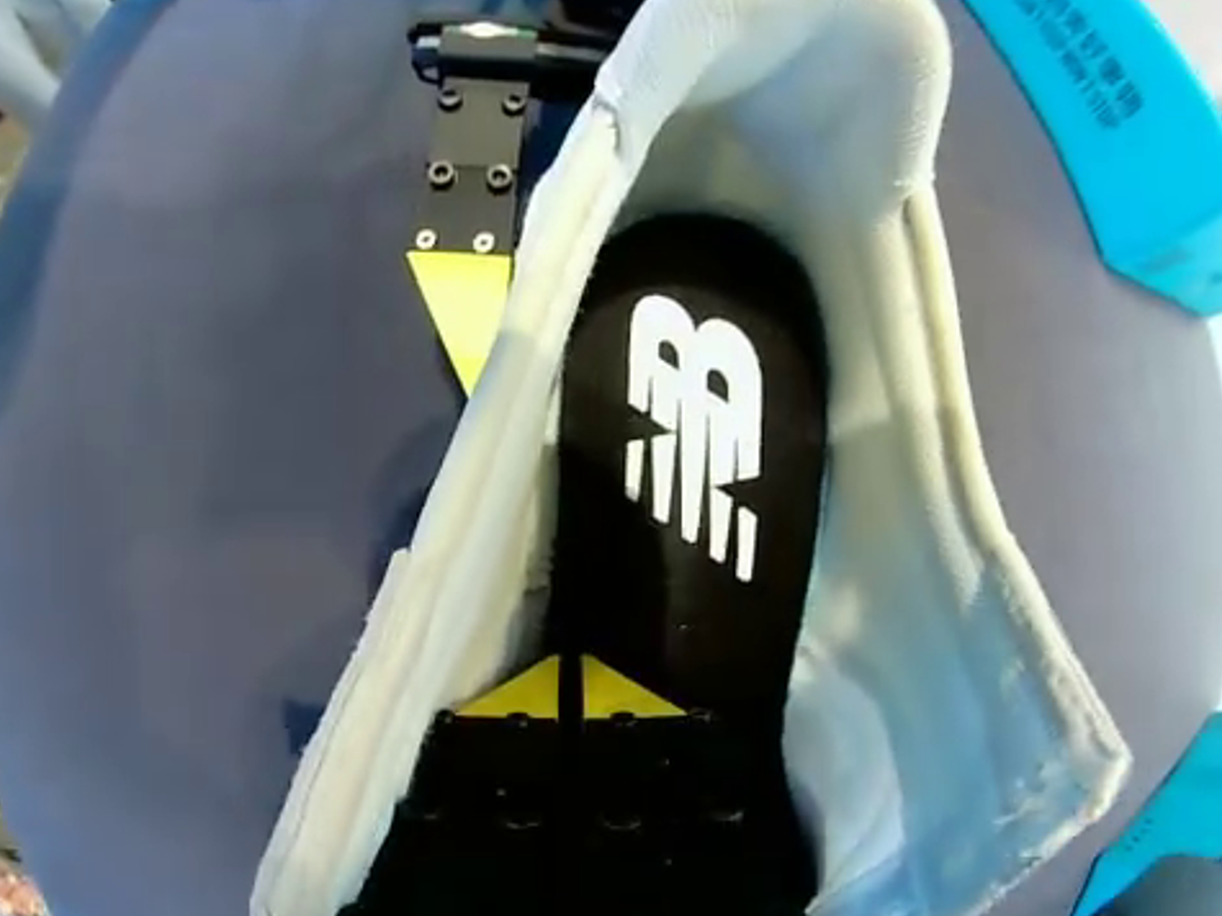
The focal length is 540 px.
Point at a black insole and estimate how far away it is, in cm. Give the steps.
Location: (695, 382)
Endpoints: (559, 462), (821, 479)
Apparent size = √((821 - 559)² + (479 - 462)²) = 263 px
Physical size ≈ 5.8 cm
Depth = focal length · physical size / apparent size = 540 · 5.8 / 263 = 11.9 cm
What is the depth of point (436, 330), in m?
0.151
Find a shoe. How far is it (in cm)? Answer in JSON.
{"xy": [649, 418], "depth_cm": 11.4}
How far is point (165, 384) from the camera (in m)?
0.139
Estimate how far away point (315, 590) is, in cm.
13.8
